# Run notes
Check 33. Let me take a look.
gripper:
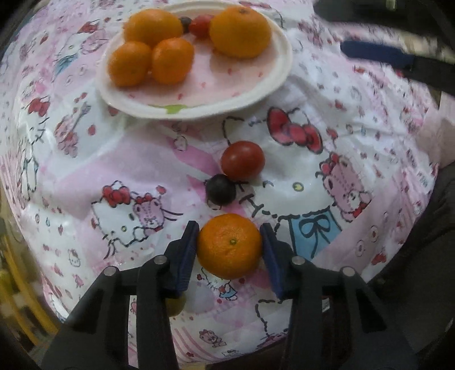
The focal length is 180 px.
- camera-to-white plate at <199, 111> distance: 0.114 meters
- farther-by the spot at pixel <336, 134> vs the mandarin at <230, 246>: 0.048 meters
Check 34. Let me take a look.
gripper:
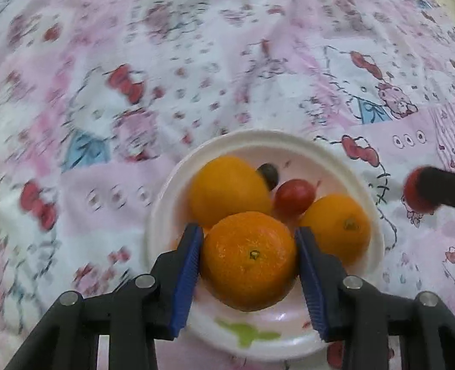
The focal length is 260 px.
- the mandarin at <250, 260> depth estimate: 0.099 meters
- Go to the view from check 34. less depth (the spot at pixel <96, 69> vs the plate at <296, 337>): the plate at <296, 337>
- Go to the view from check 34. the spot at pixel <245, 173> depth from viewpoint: 0.197 meters
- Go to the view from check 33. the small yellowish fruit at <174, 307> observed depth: 0.098 meters
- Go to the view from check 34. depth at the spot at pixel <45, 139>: 0.215 meters
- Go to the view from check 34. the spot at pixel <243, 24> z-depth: 0.313 meters
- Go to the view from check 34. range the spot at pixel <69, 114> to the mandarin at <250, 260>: 0.241 meters
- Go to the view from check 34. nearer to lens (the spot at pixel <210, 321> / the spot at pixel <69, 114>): the spot at pixel <210, 321>
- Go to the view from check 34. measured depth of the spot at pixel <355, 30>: 0.336 meters
